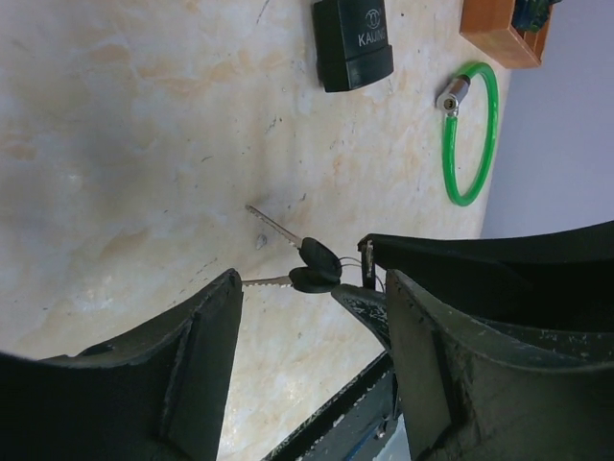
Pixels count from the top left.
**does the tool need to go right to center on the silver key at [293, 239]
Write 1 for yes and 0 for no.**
0

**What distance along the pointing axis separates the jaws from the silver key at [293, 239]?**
6.0 centimeters

